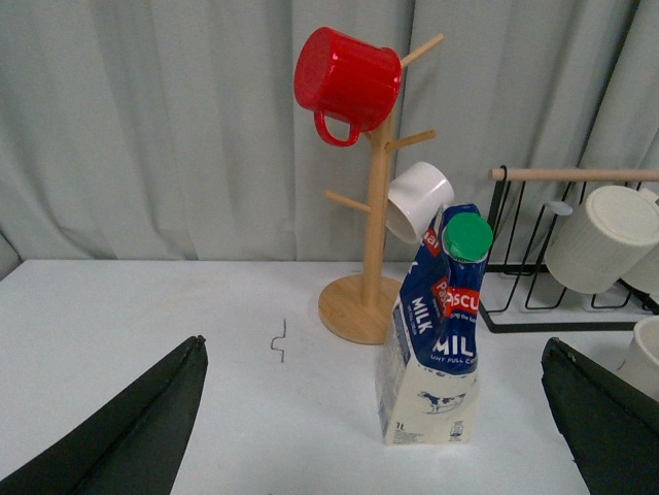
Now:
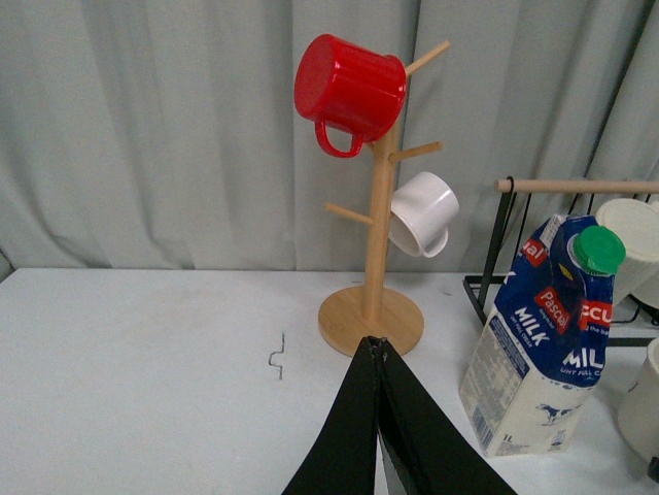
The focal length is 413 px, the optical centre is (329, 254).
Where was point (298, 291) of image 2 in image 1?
[298, 280]
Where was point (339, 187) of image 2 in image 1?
[338, 177]
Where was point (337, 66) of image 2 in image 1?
[334, 58]
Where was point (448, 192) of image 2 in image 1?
[444, 181]
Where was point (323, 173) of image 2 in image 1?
[323, 164]
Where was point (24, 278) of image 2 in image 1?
[32, 270]
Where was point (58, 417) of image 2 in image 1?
[69, 398]
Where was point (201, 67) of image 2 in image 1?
[204, 61]
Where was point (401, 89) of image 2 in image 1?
[396, 80]
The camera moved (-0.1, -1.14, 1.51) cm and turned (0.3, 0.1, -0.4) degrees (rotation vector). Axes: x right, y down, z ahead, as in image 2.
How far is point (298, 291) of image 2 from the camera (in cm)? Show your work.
Same point in image 1: (298, 280)
Lens distortion: small
Corrected for the turn = (298, 280) rotated by (-0.3, -0.1, 0.4) degrees = (297, 282)
Shift in y = 282 - 291 = -9 px, too small to triangulate
Depth ≈ 55.7 cm
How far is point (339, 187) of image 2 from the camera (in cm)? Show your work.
Same point in image 1: (338, 177)
Lens distortion: small
Corrected for the turn = (338, 177) rotated by (-0.3, -0.1, 0.4) degrees = (338, 179)
Shift in y = 179 - 187 = -8 px, too small to triangulate
Depth ≈ 49.2 cm
